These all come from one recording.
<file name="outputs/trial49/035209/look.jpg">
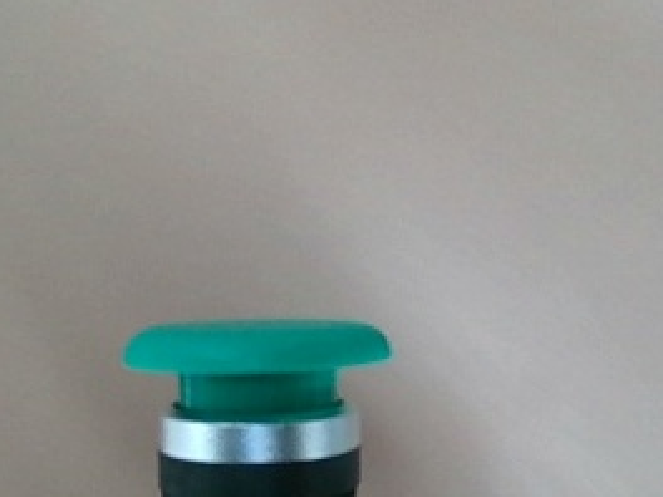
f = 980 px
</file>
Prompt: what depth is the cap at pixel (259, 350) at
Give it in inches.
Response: 4.9 inches

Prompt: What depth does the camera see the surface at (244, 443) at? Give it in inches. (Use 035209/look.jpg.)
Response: 4.9 inches

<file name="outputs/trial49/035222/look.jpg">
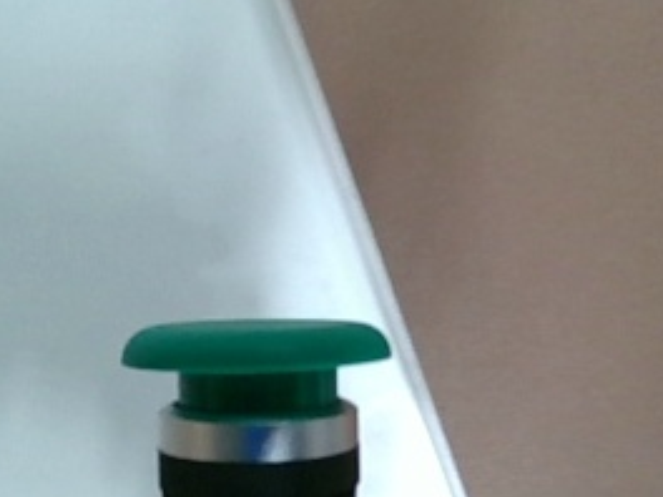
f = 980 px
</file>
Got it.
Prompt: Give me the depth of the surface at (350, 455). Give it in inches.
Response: 5.2 inches

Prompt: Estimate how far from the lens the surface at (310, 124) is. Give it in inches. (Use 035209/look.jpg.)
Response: 14.2 inches

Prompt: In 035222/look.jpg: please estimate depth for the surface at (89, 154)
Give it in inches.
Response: 9.2 inches

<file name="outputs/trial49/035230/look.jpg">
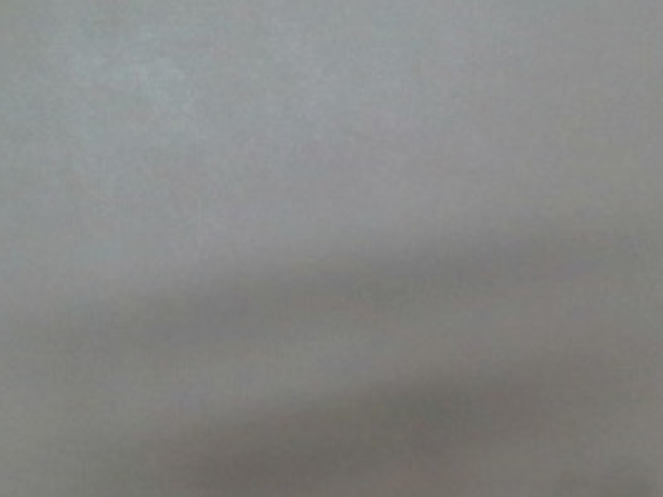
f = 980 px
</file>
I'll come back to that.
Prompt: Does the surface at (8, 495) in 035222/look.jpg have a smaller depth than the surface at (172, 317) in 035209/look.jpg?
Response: Yes

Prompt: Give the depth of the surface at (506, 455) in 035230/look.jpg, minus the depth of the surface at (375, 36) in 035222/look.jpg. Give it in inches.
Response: 8.9 inches

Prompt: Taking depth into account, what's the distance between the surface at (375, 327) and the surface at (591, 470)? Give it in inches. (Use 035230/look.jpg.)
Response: 5.8 inches

